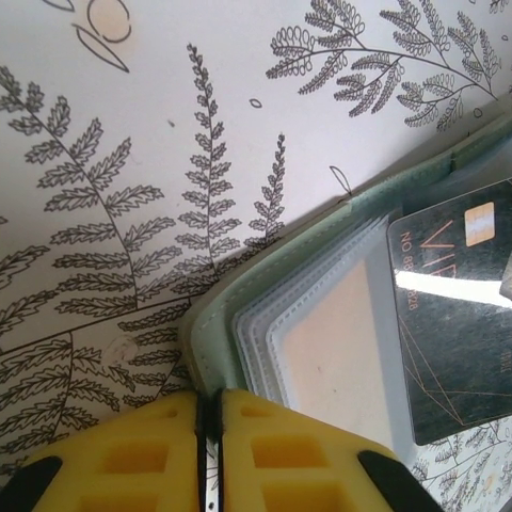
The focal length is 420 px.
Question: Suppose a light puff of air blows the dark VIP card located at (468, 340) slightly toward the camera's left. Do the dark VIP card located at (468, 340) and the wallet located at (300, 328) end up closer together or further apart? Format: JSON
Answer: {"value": "closer together"}

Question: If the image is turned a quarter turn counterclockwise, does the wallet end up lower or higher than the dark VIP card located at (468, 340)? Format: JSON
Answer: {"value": "lower"}

